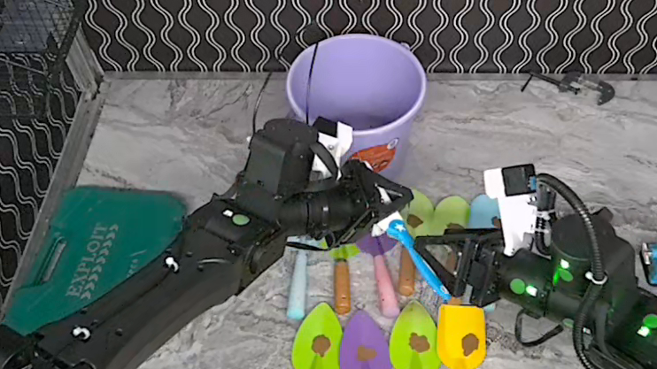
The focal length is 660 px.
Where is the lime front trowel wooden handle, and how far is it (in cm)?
(318, 343), 90.5 cm
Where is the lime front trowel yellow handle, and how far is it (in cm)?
(413, 341), 90.7 cm
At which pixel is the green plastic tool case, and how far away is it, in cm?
(95, 225), 96.9 cm
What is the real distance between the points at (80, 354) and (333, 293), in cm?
51.7
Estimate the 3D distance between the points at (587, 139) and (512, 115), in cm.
13.4
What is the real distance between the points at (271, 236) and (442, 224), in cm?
45.3
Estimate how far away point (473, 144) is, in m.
1.135
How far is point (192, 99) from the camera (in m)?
1.195
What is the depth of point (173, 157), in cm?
111.4
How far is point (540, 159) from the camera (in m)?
1.111
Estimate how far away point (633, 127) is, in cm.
116.7
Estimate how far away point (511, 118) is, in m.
1.172
